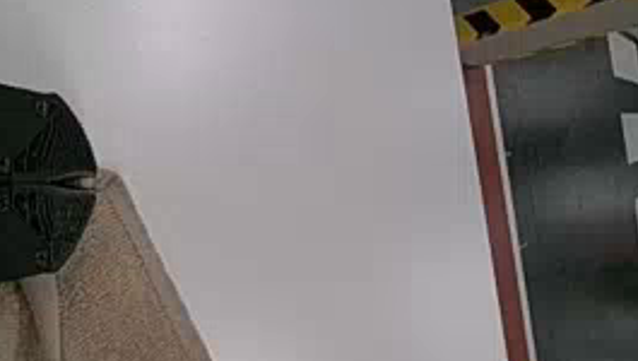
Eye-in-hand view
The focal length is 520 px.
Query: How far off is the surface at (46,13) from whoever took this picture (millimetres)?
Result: 217
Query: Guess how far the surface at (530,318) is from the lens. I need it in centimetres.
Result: 298.9
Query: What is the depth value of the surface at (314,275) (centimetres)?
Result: 32.1
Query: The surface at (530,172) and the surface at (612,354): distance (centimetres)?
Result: 199.8
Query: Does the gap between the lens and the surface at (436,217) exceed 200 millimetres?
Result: yes
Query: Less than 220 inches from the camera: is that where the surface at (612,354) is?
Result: yes
